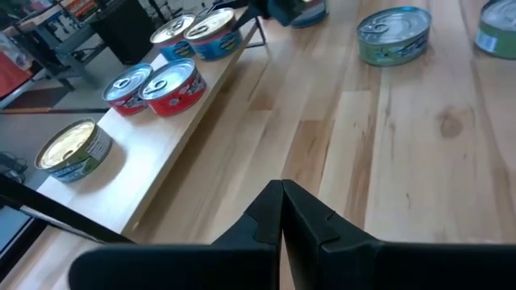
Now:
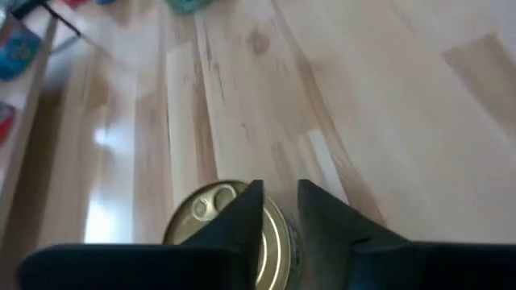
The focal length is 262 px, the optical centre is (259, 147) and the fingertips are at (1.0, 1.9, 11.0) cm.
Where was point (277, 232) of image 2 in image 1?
out of view
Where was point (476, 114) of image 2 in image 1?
out of view
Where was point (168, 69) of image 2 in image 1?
[340, 107]
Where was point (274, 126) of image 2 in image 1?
[443, 213]
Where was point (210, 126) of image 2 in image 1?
[369, 178]
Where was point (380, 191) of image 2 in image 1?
out of view
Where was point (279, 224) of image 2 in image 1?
out of view
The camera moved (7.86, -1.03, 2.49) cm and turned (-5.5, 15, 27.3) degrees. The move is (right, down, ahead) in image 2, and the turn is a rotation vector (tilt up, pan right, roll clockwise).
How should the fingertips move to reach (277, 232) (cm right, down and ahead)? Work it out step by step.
Same point in image 1: out of view, so can't triangulate
Estimated depth ≈ 14.7 cm
Right of the camera = (x - centre x) * depth / focal length = (277 - 259) * 14.7 / 262 = 1.0 cm
Down from the camera = (y - centre y) * depth / focal length = (232 - 147) * 14.7 / 262 = 4.8 cm
From the fingertips = (right, down, depth) - fingertips = (1.0, 4.8, 14.7) - (1.0, 1.9, 11.0) = (0.0, 2.9, 3.7) cm
Would closing now pinch that exact spot? no
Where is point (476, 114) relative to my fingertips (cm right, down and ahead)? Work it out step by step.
Same point in image 1: out of view, so can't triangulate
Estimated depth ≈ 15.6 cm
Right of the camera ≈ 13.1 cm
Down from the camera ≈ -2.0 cm
From the fingertips = (right, down, depth) - fingertips = (13.1, -2.0, 15.6) - (1.0, 1.9, 11.0) = (12.1, -3.9, 4.6) cm
Would closing now pinch that exact spot? no
